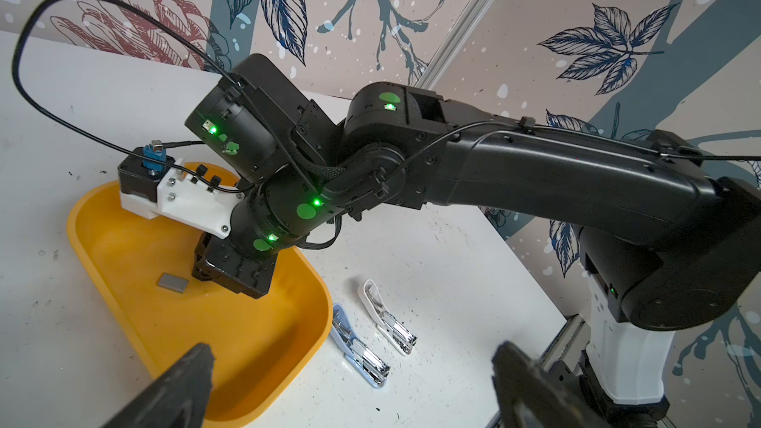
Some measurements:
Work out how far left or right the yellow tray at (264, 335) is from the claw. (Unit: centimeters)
left 9.5cm
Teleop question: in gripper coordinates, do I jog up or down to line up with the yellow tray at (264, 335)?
down
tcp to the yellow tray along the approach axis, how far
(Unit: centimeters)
16.1cm
